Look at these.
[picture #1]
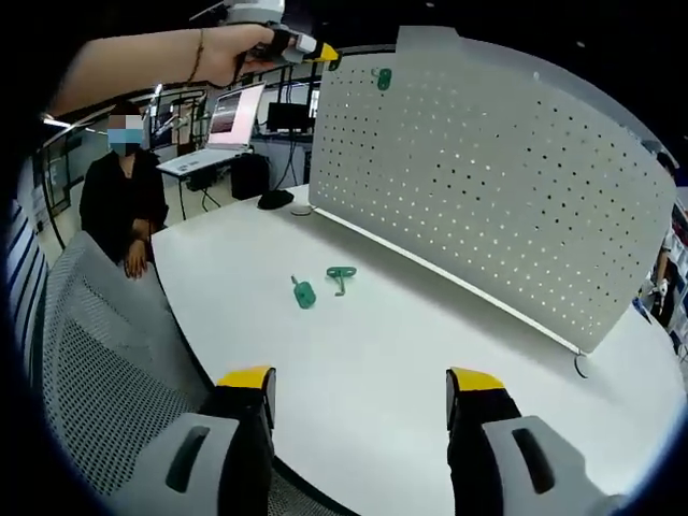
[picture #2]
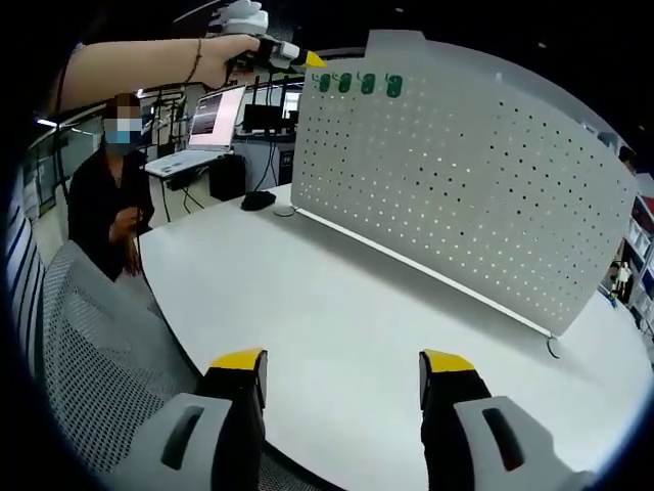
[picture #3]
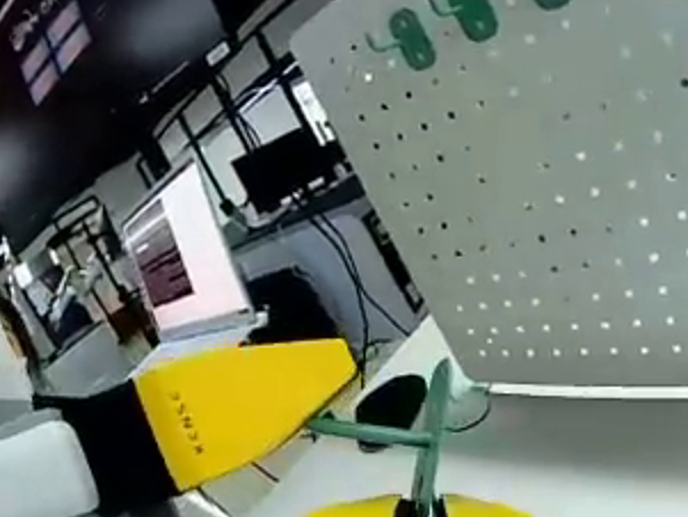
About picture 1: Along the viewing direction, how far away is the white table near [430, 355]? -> That's 24.8 cm.
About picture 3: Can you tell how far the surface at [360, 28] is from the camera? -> I'd say 32.2 cm.
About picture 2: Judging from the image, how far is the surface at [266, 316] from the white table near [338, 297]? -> About 10.8 cm, straight-line.
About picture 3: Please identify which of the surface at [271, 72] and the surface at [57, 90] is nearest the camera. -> The surface at [57, 90], I think.
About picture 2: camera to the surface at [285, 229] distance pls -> It's about 44.8 cm away.
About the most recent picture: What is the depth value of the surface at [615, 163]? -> 25.0 cm from the camera.
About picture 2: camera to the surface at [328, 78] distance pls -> Looks like 33.8 cm.
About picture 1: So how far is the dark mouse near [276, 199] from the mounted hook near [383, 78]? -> My estimate is 38.4 cm.
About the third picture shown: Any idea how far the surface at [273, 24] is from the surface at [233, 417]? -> About 469.5 cm apart.
